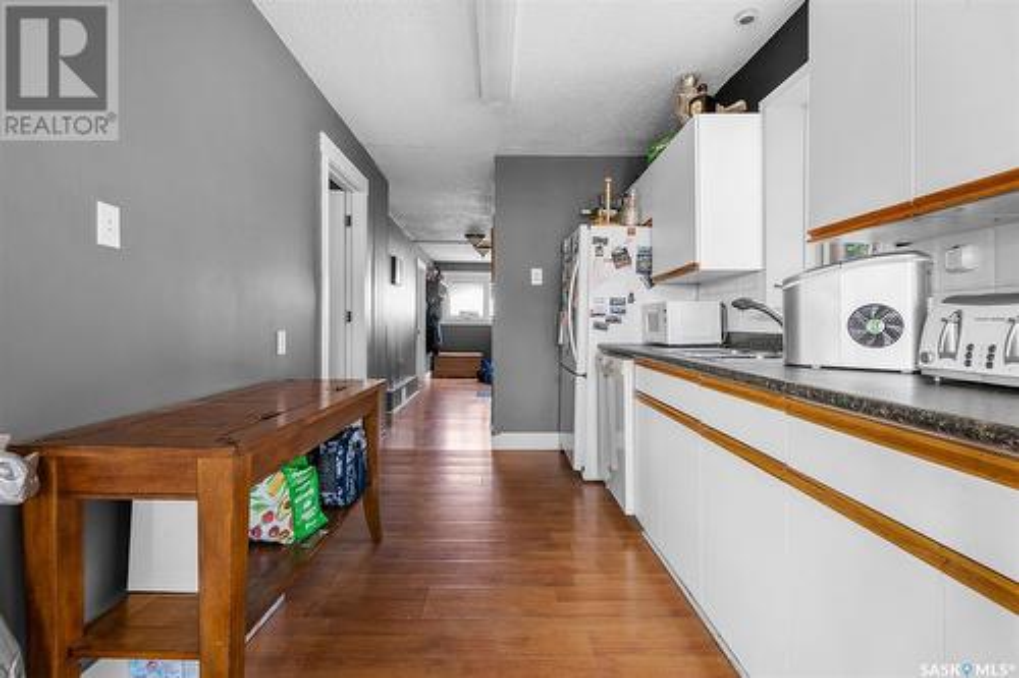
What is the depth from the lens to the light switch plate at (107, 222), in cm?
142.0
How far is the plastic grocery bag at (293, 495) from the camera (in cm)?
178.4
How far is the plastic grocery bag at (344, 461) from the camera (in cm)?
222.1
